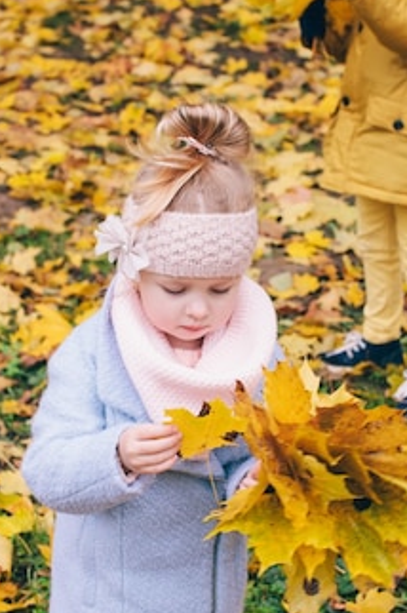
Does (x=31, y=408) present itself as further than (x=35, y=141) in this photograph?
No

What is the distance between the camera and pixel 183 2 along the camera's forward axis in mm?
7099

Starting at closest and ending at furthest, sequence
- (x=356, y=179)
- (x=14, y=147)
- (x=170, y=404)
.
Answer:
(x=170, y=404) → (x=356, y=179) → (x=14, y=147)

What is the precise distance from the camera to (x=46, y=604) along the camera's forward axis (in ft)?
9.87

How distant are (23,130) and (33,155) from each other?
0.74ft

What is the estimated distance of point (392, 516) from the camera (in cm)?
177

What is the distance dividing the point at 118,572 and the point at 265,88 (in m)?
4.40

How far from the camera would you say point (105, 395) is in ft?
6.79

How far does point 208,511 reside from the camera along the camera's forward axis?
213 cm

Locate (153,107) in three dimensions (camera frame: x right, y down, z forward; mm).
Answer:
(-255, -1007, 5927)

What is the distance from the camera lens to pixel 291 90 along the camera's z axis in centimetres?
617

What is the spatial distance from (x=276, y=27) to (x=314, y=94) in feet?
3.04

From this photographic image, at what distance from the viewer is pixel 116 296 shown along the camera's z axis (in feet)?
6.89

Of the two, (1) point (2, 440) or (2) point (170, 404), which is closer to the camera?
(2) point (170, 404)

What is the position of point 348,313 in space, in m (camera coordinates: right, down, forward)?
(0.54, 0.02, 4.31)

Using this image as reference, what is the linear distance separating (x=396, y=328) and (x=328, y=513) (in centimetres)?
226

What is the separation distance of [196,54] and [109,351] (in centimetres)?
468

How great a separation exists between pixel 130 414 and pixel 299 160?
137 inches

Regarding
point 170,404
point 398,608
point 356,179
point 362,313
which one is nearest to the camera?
point 170,404

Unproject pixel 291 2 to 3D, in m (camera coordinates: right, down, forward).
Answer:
(0.25, -0.87, 3.34)

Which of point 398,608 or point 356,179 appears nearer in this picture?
point 398,608

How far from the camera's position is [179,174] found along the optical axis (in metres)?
2.00

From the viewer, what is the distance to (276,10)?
11.1ft
